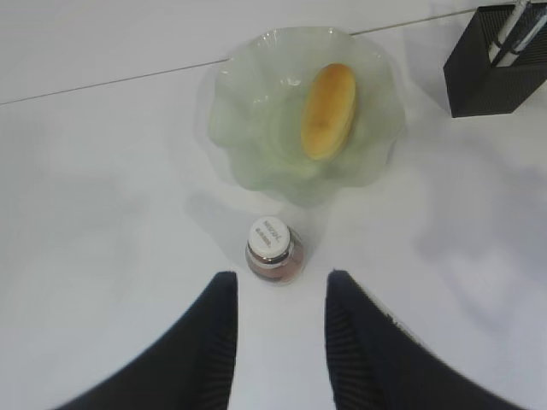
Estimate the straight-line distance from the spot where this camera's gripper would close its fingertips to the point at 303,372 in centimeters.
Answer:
36.5

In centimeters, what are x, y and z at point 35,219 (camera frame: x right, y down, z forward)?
(-29.0, 3.5, 51.4)

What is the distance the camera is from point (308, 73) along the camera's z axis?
20.79 inches

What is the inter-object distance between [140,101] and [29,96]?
15.2 cm

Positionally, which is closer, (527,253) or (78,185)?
(527,253)

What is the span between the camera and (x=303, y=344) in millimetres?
455

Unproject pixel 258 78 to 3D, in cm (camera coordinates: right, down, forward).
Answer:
(-1.9, -14.0, 52.0)

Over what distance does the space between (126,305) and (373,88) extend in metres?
0.38

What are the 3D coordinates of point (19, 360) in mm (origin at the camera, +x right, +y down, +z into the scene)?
(-284, 189, 471)

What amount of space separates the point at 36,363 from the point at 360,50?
0.51m

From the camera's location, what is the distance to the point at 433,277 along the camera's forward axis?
0.47 m

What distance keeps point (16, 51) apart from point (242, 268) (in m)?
0.44

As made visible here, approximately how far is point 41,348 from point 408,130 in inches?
19.43

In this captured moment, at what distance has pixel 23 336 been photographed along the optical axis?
47.8 centimetres

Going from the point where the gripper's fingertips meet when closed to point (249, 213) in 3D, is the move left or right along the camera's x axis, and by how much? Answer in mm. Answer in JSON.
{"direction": "left", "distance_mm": 31}

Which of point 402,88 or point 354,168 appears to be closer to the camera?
point 354,168

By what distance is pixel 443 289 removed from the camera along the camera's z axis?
0.46 m

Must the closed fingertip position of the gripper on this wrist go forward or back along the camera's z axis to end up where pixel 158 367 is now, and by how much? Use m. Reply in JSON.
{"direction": "back", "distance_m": 0.047}

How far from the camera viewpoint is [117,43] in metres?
0.58

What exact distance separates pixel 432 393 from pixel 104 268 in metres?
0.49

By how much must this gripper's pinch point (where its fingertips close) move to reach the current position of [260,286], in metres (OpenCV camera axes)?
(-0.018, 0.076, 0.354)

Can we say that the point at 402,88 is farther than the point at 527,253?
Yes

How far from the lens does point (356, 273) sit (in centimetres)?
47.1

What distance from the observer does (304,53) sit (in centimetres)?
51.7

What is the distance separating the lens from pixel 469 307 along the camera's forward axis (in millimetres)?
453
